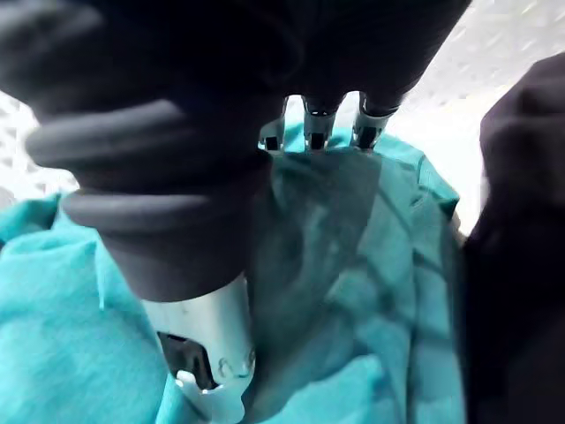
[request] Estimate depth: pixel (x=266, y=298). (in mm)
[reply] It's about 93mm away.
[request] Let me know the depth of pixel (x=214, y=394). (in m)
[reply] 0.076m from the camera.
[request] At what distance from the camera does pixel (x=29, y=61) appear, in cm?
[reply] 3.9cm.
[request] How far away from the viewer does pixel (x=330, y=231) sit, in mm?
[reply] The camera is 106mm from pixel (x=330, y=231).
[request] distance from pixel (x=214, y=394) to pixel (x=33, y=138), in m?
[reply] Best guess: 0.075m.
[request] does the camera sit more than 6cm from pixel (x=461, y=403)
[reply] yes
